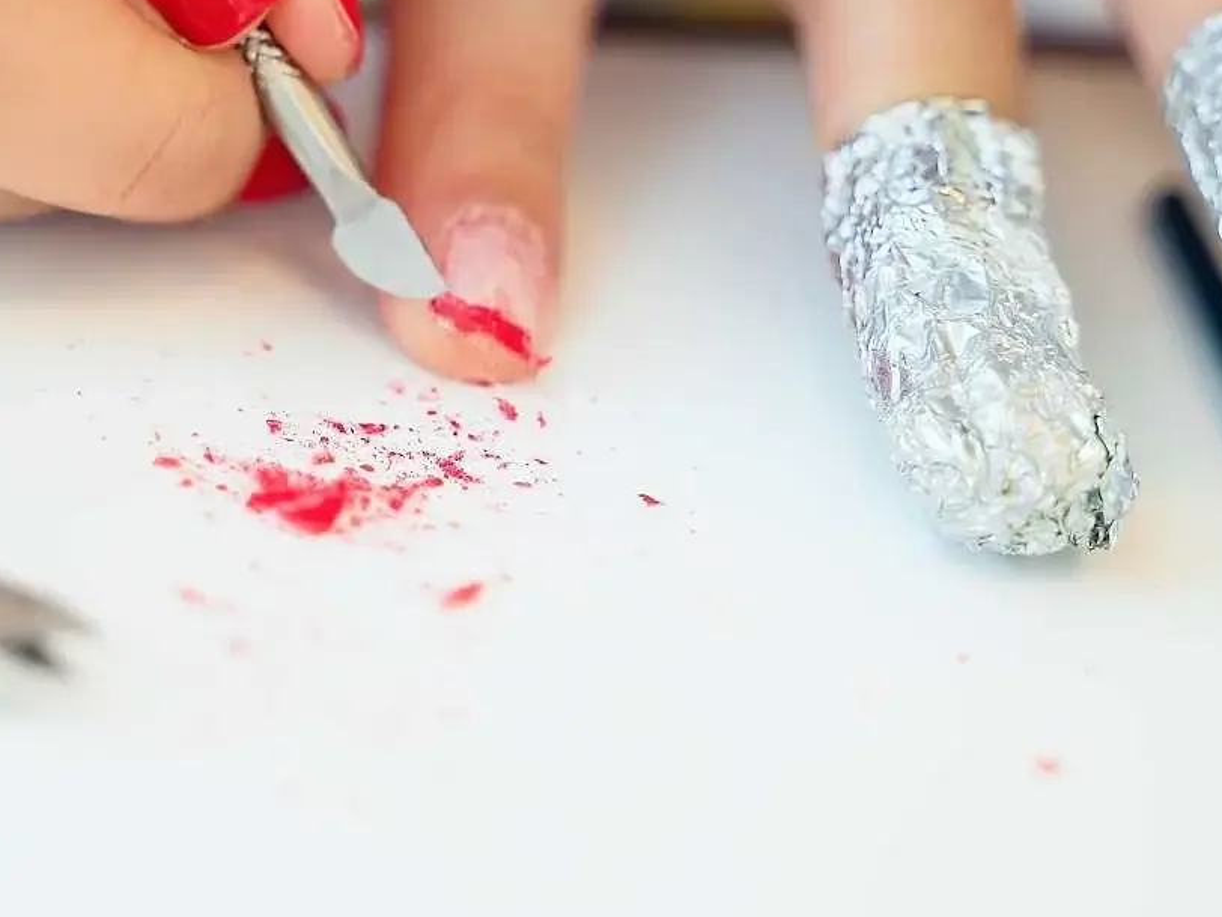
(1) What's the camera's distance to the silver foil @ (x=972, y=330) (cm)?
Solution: About 19.9 cm.
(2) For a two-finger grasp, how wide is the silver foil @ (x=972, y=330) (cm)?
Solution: About 1.7 cm.
